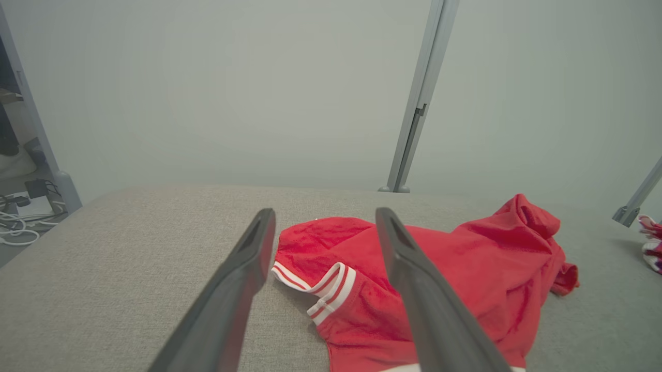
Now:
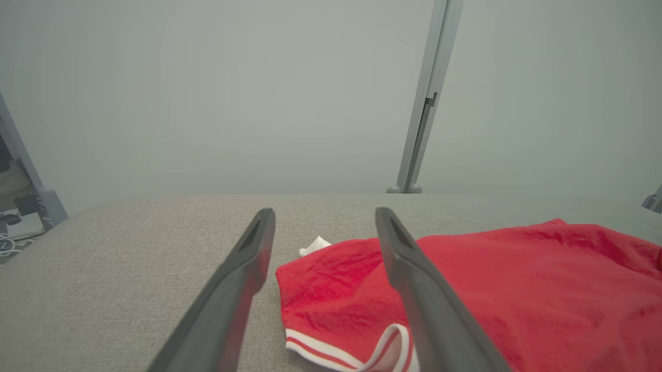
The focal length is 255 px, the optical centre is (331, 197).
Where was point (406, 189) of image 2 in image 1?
[396, 189]
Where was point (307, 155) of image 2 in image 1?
[307, 154]
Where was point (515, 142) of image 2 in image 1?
[497, 152]
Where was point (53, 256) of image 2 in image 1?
[91, 227]
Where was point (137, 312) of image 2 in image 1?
[171, 270]
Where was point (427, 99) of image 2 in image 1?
[417, 109]
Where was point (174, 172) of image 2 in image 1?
[183, 164]
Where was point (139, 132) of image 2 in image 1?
[154, 126]
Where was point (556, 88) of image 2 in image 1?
[534, 104]
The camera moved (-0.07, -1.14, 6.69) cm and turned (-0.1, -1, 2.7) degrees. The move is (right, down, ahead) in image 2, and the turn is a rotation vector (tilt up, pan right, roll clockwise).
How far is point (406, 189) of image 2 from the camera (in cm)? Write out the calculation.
Match in image 1: (396, 189)
Lens distortion: small
With the camera's turn undone = (396, 189) rotated by (0.1, 1, -2.7) degrees = (400, 185)
Disparity in x = 400 - 406 = -6 px, too small to triangulate
Estimated depth ≈ 79.5 cm
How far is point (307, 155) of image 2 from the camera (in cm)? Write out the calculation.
Match in image 1: (307, 154)
Lens distortion: small
With the camera's turn undone = (307, 154) rotated by (0.1, 1, -2.7) degrees = (309, 155)
Disparity in x = 309 - 307 = 2 px, too small to triangulate
Estimated depth ≈ 68.7 cm
